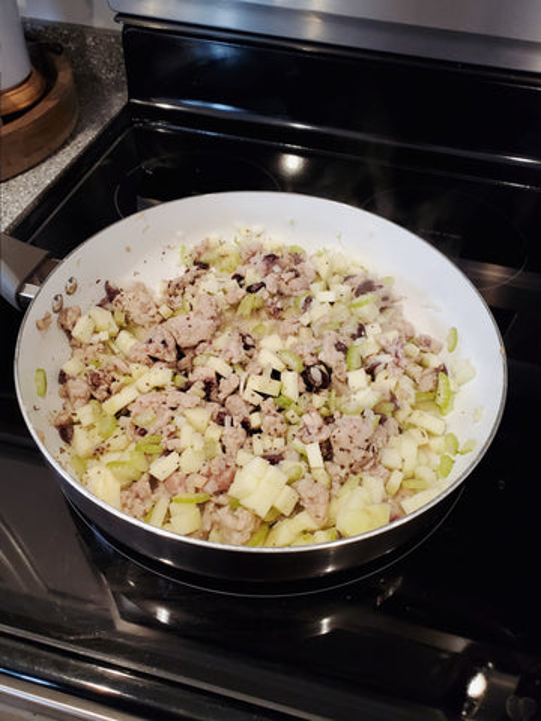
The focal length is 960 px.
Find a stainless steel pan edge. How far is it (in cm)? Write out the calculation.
Location: (286, 224)
Opposite edges: (15, 359), (502, 355)
Span in pixels = sqrt((502 - 15)**2 + (359 - 355)**2) = 487 px
Physical span ~ 30.0 cm
Distance = focal length * physical span / span in pixels = 960 * 30.0 / 487 = 59.1 cm
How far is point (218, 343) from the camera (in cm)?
57.9
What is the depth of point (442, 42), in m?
0.636
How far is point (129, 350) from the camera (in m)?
0.571
